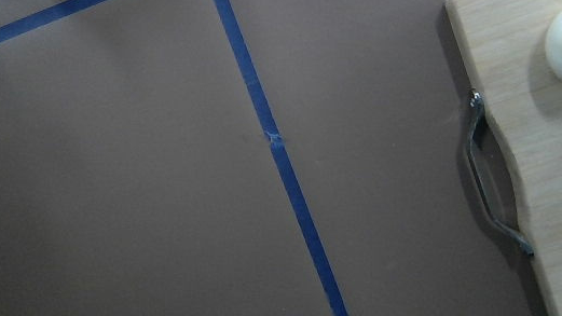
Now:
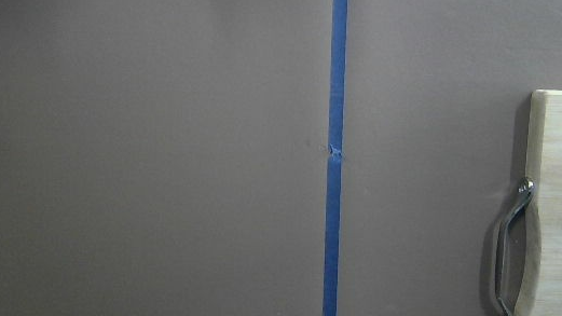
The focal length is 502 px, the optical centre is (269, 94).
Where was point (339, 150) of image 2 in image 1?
[276, 134]
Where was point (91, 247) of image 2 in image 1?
[88, 307]
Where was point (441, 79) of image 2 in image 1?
[347, 27]
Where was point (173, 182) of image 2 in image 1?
[136, 222]
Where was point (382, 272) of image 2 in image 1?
[366, 234]
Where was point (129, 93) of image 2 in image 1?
[65, 156]
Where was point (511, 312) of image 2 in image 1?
[515, 228]
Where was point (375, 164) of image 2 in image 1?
[317, 134]
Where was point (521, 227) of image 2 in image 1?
[491, 139]
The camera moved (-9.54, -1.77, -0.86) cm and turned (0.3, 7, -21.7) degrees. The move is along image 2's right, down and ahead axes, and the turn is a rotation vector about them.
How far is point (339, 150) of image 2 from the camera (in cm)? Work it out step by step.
Match in image 1: (276, 134)
Lens distortion: small
Without the rotation = (276, 134) rotated by (-0.3, -7, 21.7) degrees = (200, 125)
Parallax in x = 200 - 339 = -139 px
Pixels from centre = 200 - 269 = -69 px
Depth = (focal length · move right - pixels from centre · move ahead) / parallax = (502 · (-9.54) - (-69) · (-0.86)) / (-139) = (-4789.08 - 59.34) / (-139) = -4848.42 / (-139) = 34.9 cm
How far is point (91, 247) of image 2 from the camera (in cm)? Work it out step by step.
Match in image 1: (88, 307)
Lens distortion: small
Without the rotation = (88, 307) rotated by (-0.3, -7, 21.7) degrees = (-57, 224)
Parallax in x = -57 - 91 = -148 px
Pixels from centre = -57 - 269 = -326 px
Depth = (focal length · move right - pixels from centre · move ahead) / parallax = (502 · (-9.54) - (-326) · (-0.86)) / (-148) = (-4789.08 - 280.36) / (-148) = -5069.44 / (-148) = 34.3 cm
